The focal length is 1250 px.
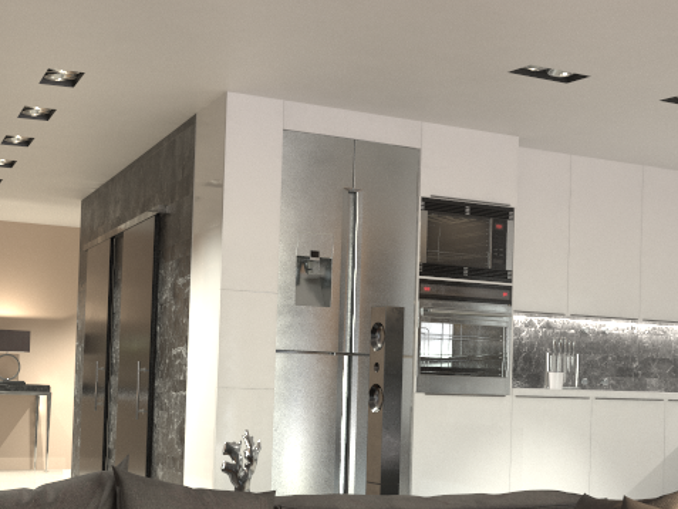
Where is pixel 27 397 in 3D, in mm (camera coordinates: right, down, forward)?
(-3155, 1451, 12633)

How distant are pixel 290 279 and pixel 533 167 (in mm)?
2007

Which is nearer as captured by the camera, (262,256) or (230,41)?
(230,41)

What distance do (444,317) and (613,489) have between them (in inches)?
65.0

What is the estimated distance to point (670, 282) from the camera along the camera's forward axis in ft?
27.5

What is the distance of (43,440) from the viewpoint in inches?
499

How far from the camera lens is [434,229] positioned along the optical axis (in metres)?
7.18

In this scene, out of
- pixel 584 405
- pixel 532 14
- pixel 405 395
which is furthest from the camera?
pixel 584 405

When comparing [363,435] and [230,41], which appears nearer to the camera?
[230,41]

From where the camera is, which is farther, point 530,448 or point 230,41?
point 530,448

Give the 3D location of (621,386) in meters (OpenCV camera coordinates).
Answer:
(1.95, 0.91, 8.55)

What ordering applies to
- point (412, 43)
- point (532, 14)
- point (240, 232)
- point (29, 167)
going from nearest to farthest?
point (532, 14) < point (412, 43) < point (240, 232) < point (29, 167)

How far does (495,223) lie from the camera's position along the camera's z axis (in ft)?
24.3

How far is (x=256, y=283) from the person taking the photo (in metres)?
6.59

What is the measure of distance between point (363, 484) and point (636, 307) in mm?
2476

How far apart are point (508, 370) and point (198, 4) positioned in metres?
3.23

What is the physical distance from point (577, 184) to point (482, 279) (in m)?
1.16

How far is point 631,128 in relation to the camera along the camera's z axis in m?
7.17

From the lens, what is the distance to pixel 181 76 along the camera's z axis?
6.28m

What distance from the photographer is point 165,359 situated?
7.54 meters

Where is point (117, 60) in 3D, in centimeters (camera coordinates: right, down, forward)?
(-105, -92, 602)

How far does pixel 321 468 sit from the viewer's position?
6693mm

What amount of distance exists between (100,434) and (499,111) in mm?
4169
